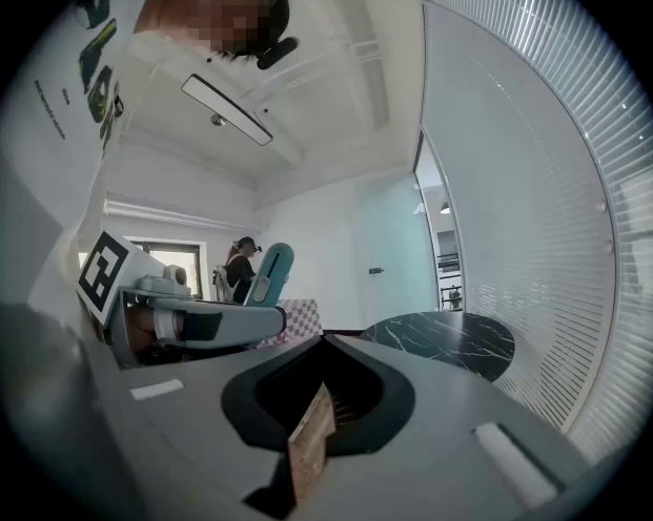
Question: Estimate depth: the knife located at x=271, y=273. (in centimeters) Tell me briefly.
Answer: 14 cm, roughly.

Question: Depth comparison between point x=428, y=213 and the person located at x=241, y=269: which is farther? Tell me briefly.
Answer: It's point x=428, y=213.

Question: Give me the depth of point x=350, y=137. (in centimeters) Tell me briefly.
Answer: I'd say 240 cm.

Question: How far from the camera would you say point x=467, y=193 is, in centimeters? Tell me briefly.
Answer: I'd estimate 81 cm.

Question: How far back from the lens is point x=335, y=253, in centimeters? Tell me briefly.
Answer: Close to 241 cm.

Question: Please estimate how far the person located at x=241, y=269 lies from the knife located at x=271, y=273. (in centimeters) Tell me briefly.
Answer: My estimate is 154 cm.

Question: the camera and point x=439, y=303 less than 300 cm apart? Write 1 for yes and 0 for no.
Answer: 1

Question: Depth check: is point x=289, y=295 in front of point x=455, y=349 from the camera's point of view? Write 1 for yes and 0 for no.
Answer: 0

